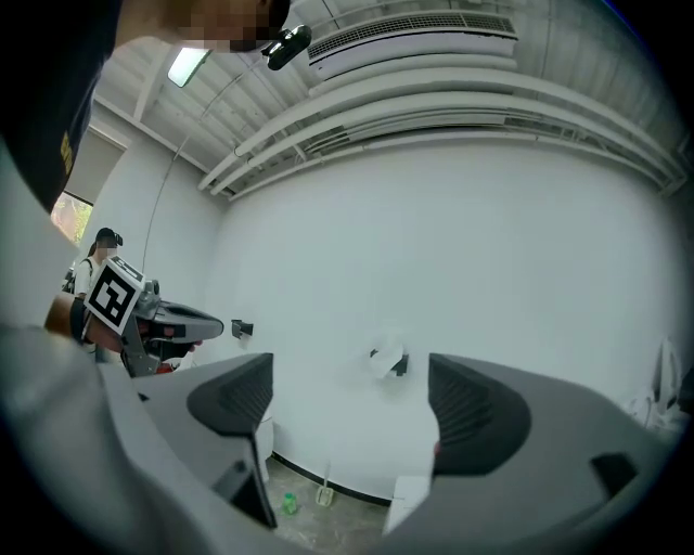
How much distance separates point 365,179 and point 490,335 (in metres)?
1.164

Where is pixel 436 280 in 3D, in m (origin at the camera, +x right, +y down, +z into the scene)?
(0.423, 0.019, 0.721)

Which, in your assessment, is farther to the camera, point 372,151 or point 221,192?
point 221,192

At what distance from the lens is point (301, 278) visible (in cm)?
103.6

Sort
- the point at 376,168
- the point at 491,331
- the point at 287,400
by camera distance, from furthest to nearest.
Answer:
1. the point at 376,168
2. the point at 287,400
3. the point at 491,331

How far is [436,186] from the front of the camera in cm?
82.5

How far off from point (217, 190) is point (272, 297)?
1.624 metres

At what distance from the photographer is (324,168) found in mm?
1243

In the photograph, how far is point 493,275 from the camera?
61.2 cm

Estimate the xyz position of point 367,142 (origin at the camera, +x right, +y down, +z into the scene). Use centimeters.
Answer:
(14.7, -99.6, 101.3)

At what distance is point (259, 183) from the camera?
1.470 metres

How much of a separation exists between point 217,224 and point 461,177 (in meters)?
2.627

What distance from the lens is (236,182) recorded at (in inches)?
70.00

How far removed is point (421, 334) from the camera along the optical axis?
691 millimetres

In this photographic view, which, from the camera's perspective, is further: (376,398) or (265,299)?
(265,299)

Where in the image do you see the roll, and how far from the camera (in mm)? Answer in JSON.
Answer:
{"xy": [382, 359], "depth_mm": 643}

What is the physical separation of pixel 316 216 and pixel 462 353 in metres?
1.191

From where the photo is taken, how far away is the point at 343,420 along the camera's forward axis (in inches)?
28.00
